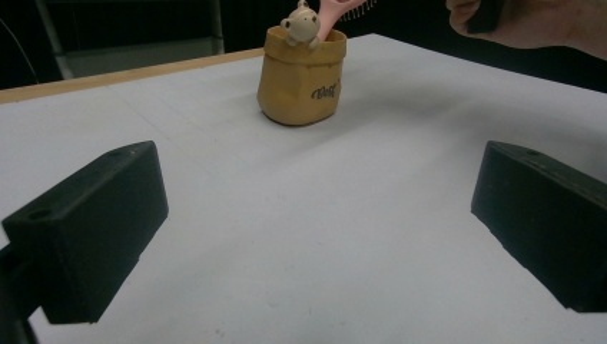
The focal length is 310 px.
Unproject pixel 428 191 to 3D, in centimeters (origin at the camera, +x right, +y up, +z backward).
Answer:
(9.5, -1.4, -23.6)

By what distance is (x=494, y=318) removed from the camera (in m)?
0.155

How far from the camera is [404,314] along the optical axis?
0.153 metres

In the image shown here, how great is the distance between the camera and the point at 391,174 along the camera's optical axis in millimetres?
251

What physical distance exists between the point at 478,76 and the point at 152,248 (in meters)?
0.514

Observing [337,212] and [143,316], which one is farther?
[337,212]

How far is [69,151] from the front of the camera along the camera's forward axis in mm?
242

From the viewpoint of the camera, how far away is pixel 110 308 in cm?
14.4

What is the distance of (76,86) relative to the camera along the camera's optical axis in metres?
0.342

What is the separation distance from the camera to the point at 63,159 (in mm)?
232

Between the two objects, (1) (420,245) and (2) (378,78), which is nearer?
(1) (420,245)

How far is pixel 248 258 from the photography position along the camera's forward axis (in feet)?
0.569

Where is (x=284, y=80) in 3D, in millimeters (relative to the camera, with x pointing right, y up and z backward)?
(-18, 82, -279)

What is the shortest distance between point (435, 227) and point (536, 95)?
0.365m

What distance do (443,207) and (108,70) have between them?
1758 millimetres

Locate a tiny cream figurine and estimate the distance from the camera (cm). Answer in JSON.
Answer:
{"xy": [301, 22], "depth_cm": 24.3}

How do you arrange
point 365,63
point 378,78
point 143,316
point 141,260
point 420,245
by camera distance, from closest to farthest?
point 143,316 < point 141,260 < point 420,245 < point 378,78 < point 365,63

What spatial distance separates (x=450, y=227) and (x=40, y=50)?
1701mm
